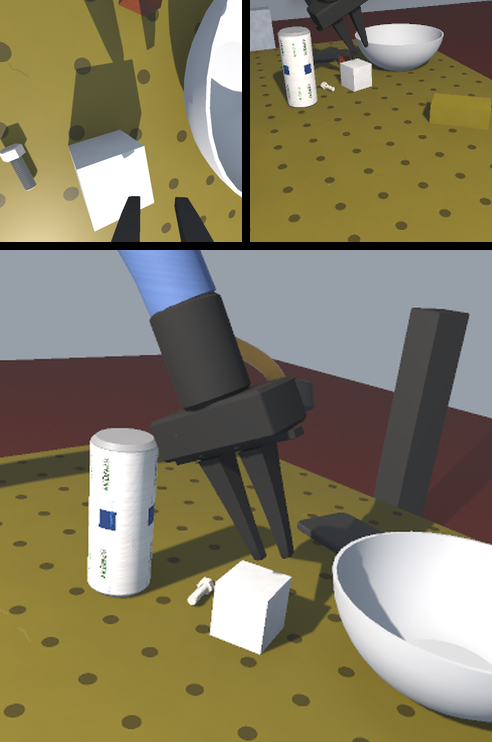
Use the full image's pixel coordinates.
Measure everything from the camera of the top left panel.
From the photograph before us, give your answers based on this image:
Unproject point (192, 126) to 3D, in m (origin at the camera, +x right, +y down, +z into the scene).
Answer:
(0.051, 0.004, 0.137)

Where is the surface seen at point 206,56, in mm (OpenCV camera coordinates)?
(47, -36, 107)

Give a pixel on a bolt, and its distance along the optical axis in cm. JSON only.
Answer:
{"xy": [18, 164], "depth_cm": 14.2}

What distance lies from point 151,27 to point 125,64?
38 millimetres

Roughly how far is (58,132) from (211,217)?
0.690 ft

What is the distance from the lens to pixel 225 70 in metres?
0.20

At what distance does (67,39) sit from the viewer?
14.6 centimetres

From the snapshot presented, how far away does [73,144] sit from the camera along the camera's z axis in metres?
0.16

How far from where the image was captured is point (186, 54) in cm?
18.1

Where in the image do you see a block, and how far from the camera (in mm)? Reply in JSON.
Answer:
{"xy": [111, 175], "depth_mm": 125}

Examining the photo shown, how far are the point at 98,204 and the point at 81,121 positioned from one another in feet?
0.21

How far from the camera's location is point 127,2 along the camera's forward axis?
0.14 metres

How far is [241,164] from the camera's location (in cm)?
18.8

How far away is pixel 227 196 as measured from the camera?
0.24m

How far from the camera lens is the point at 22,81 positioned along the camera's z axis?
142mm
